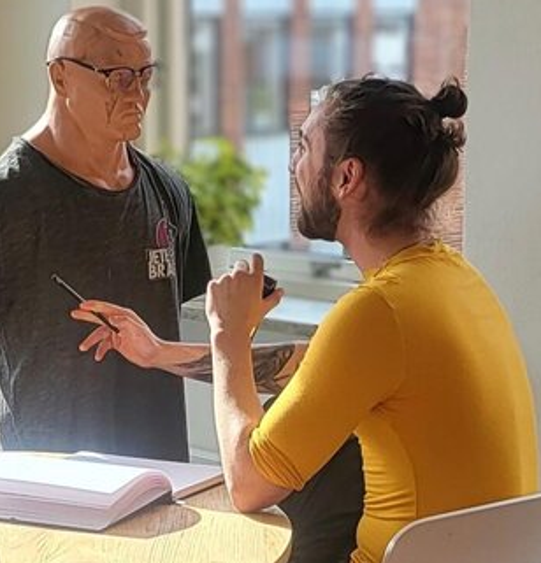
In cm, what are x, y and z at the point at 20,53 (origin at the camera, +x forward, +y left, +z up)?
(385, 63, 58)

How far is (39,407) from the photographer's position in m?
2.45

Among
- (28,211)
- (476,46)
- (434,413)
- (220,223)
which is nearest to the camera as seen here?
(434,413)

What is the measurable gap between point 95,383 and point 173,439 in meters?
0.20

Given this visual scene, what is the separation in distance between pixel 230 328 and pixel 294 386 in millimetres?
170

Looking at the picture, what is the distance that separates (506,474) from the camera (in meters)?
2.03

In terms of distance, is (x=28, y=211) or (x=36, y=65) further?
(x=36, y=65)

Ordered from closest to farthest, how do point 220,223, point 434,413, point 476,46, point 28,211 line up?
point 434,413 → point 28,211 → point 476,46 → point 220,223

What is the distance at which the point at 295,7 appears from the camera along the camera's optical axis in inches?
155

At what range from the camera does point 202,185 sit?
3.75m

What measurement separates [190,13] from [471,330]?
2.16 meters

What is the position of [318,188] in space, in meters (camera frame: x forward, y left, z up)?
(2.11, -0.07, 0.13)

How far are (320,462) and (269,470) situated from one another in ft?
0.23

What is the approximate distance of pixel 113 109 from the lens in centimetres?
242

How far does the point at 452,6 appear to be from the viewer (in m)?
3.70

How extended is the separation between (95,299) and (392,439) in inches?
25.5

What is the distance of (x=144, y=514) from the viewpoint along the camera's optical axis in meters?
2.05

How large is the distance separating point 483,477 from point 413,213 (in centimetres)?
37

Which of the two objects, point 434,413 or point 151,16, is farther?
point 151,16

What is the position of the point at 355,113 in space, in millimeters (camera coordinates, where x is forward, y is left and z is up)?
(2060, -114, 226)

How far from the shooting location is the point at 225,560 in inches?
73.3

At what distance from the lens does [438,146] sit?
2061 mm

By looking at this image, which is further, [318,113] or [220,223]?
[220,223]
